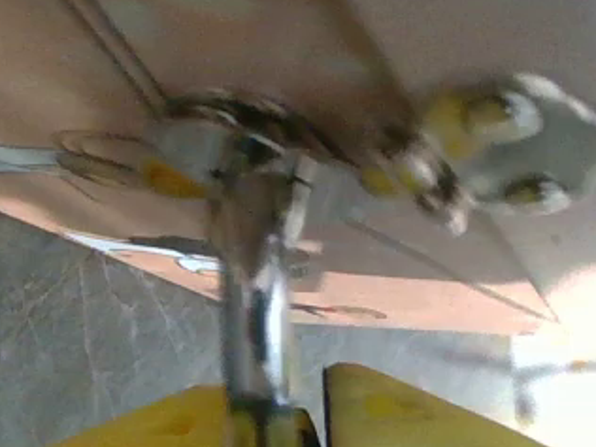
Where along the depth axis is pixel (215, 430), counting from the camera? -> about 0.077 m
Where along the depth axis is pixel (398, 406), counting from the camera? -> about 0.083 m
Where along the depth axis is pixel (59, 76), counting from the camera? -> about 0.063 m
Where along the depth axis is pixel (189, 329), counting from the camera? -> about 0.153 m
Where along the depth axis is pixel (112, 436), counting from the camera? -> about 0.077 m
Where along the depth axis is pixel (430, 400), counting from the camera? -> about 0.084 m
